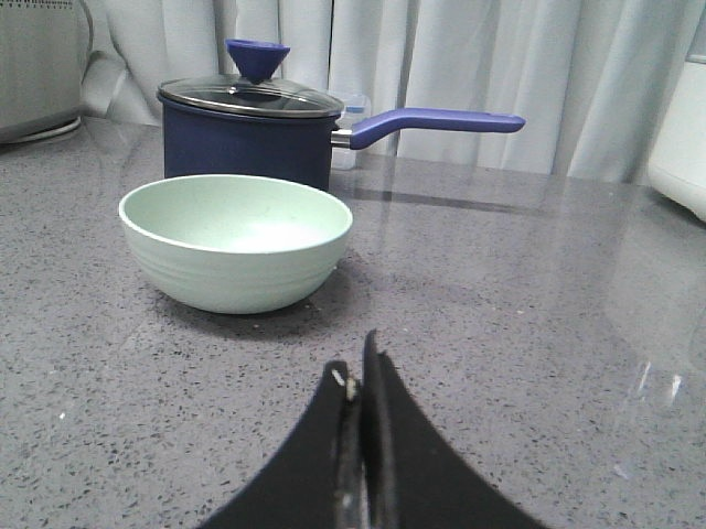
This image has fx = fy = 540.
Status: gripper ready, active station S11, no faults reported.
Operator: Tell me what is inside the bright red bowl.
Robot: The bowl is pale green rather than red, and it looks empty.
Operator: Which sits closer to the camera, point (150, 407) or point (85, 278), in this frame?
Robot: point (150, 407)
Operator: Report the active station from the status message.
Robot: Station S11.
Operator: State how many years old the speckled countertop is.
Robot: I can't tell the countertop's age from a photo.
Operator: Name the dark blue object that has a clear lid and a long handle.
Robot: It is a cooking pot.
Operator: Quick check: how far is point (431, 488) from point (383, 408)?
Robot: 2.2 cm
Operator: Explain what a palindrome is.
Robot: A palindrome is a word or phrase that reads the same forwards and backwards.
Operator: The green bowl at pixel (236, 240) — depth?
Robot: 38.3 cm
